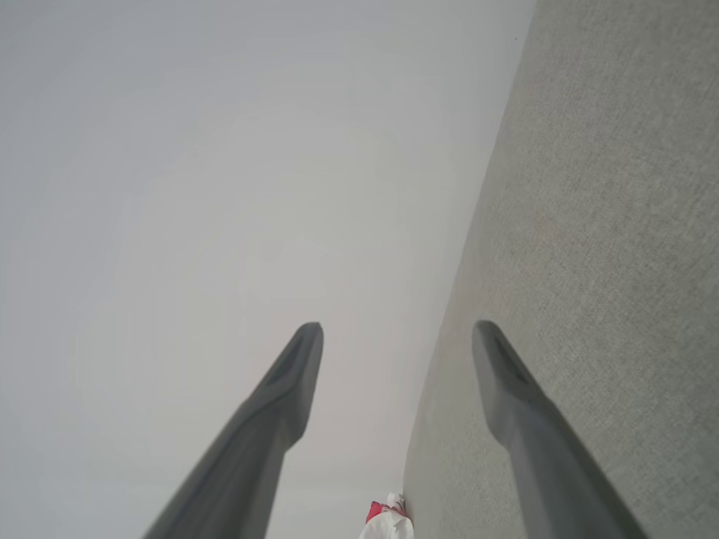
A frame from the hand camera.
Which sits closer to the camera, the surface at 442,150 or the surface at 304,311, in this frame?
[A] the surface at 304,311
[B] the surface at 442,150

[B]

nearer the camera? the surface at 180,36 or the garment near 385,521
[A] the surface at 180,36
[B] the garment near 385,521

[A]

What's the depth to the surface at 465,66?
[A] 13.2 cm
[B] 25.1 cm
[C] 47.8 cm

[C]

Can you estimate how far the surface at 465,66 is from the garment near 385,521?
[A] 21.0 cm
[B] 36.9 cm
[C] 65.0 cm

[C]

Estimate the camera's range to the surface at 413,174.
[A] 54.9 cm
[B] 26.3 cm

[A]

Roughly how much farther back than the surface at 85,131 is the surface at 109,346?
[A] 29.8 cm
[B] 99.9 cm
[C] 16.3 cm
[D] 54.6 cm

[C]

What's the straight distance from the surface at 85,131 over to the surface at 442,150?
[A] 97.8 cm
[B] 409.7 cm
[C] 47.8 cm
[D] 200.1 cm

[C]

